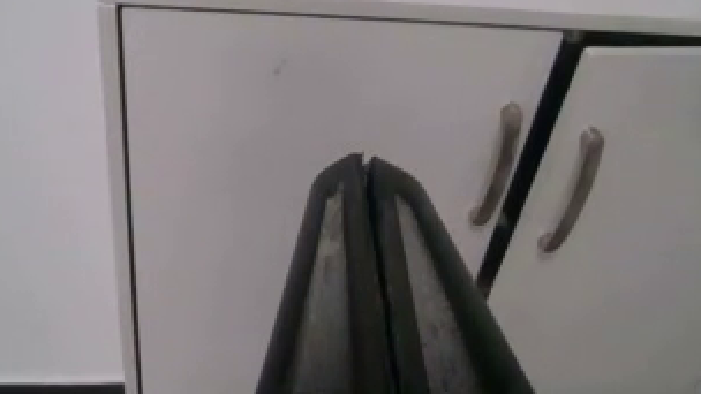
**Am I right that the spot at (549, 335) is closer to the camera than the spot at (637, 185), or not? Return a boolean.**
false

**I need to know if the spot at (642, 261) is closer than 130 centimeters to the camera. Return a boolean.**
true

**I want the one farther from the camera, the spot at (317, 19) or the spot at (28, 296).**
the spot at (28, 296)

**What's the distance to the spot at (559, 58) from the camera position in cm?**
42.0 centimeters

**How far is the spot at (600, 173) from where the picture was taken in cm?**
47.5 centimeters

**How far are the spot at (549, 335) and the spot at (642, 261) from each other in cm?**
8.7 centimeters

